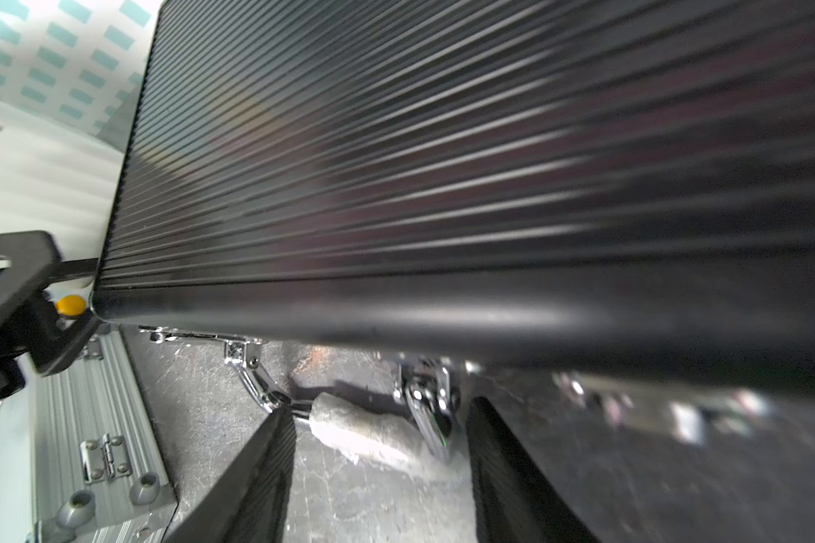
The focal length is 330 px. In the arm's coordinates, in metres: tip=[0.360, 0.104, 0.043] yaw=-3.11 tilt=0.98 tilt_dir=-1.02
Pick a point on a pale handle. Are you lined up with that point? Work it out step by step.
Pale handle: pixel (355, 430)
Where the gripper would land if lowered straight down: (416, 424)
Offset right in the picture ~ -0.028 m
Offset up in the picture ~ -0.004 m
Picture right, in the arm's axes = (cos(yaw), sin(yaw)) = (cos(-3.11), sin(-3.11)) = (-1.000, -0.032)
Picture up, in the arm's axes = (-sin(yaw), cos(yaw)) = (0.032, -1.000)
Move = offset right * picture right + offset up * picture up = -0.028 * (-1.000, -0.032) + (-0.004) * (0.032, -1.000) = (0.028, 0.005) m
Goal = tip + move = (0.360, 0.104) + (0.028, 0.005) = (0.388, 0.109) m
Length of the move = sqrt(0.028**2 + 0.005**2) = 0.028 m
Lined up (within 0.02 m)? 0.028 >= 0.02, so no
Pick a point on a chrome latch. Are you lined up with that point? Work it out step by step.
Chrome latch: pixel (426, 404)
Where the gripper would land if lowered straight down: (416, 424)
Offset right in the picture ~ 0.005 m
Offset up in the picture ~ 0.006 m
Picture right, in the arm's axes = (cos(yaw), sin(yaw)) = (cos(-3.11), sin(-3.11)) = (-1.000, -0.032)
Picture up, in the arm's axes = (-sin(yaw), cos(yaw)) = (0.032, -1.000)
Move = offset right * picture right + offset up * picture up = 0.005 * (-1.000, -0.032) + 0.006 * (0.032, -1.000) = (-0.005, -0.006) m
Goal = tip + move = (0.360, 0.104) + (-0.005, -0.006) = (0.355, 0.098) m
Length of the move = sqrt((-0.005)**2 + (-0.006)**2) = 0.008 m
Lined up (within 0.02 m)? 0.008 < 0.02, so yes
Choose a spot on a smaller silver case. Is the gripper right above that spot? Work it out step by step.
Smaller silver case: pixel (82, 419)
Where the gripper would land if lowered straight down: (416, 424)
Offset right in the picture ~ -0.241 m
Offset up in the picture ~ -0.014 m
Picture right, in the arm's axes = (cos(yaw), sin(yaw)) = (cos(-3.11), sin(-3.11)) = (-1.000, -0.032)
Picture up, in the arm's axes = (-sin(yaw), cos(yaw)) = (0.032, -1.000)
Move = offset right * picture right + offset up * picture up = -0.241 * (-1.000, -0.032) + (-0.014) * (0.032, -1.000) = (0.241, 0.022) m
Goal = tip + move = (0.360, 0.104) + (0.241, 0.022) = (0.601, 0.126) m
Length of the move = sqrt(0.241**2 + 0.022**2) = 0.242 m
Lined up (within 0.02 m)? 0.242 >= 0.02, so no
